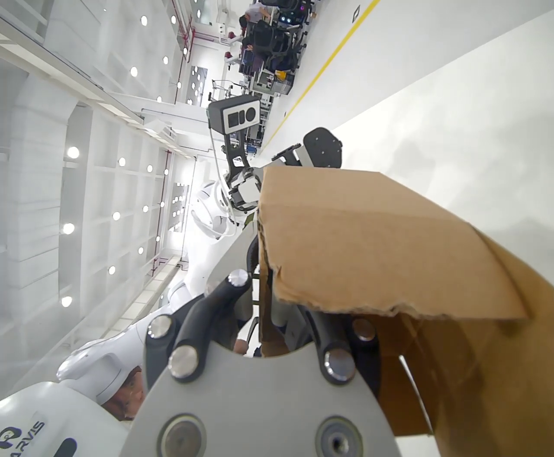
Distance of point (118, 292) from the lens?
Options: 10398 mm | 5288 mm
5288 mm
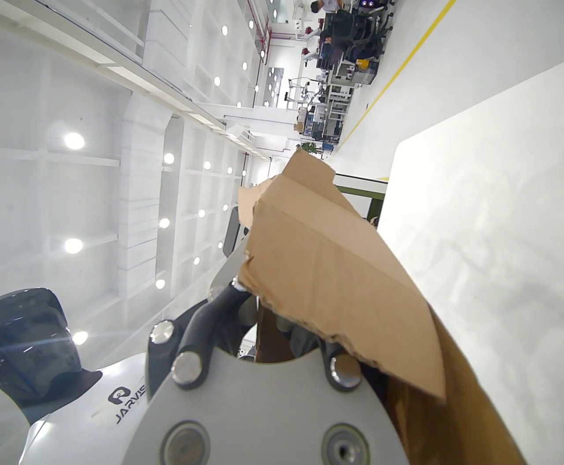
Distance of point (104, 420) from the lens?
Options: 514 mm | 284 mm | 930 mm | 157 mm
284 mm
